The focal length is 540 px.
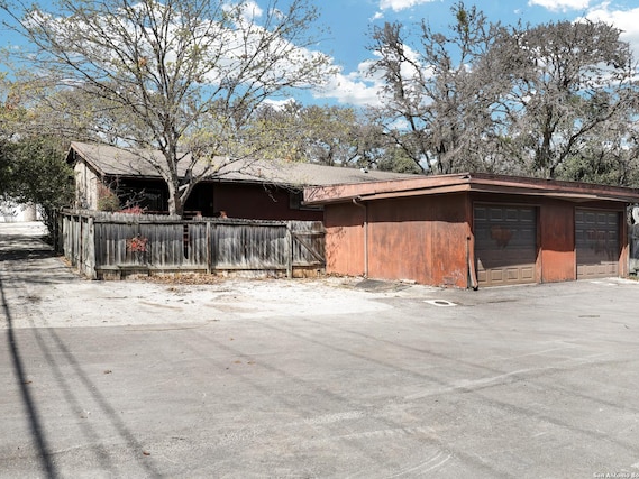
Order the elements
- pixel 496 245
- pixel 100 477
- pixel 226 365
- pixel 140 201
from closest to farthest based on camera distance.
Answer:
pixel 100 477 < pixel 226 365 < pixel 496 245 < pixel 140 201

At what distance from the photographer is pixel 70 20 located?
15.2 meters

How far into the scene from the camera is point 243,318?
9.85 meters

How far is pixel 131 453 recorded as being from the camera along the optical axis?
3.75m

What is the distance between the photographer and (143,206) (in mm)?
21220

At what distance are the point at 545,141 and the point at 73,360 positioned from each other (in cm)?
2923

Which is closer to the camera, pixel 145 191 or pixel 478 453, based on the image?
pixel 478 453

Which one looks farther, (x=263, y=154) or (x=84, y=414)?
(x=263, y=154)

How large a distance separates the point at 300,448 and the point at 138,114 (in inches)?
585

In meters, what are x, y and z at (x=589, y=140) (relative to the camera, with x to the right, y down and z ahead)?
(15.29, -5.60, 30.28)

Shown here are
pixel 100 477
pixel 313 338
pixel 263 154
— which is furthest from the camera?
pixel 263 154

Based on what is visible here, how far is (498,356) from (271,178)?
1532 centimetres

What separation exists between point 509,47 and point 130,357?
28996 mm

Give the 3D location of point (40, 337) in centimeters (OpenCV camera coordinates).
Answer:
(-398, 140, 779)

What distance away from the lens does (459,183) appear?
1353 cm

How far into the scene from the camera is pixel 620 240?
60.3ft

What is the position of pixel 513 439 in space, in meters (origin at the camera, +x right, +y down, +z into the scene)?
(1.46, 1.51, 4.03)

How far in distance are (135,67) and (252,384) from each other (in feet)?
43.1

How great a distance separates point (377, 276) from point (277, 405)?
11.8m

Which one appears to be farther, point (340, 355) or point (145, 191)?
point (145, 191)

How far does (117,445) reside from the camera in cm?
388

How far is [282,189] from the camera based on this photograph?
23083 millimetres

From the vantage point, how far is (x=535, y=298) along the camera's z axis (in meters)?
13.0
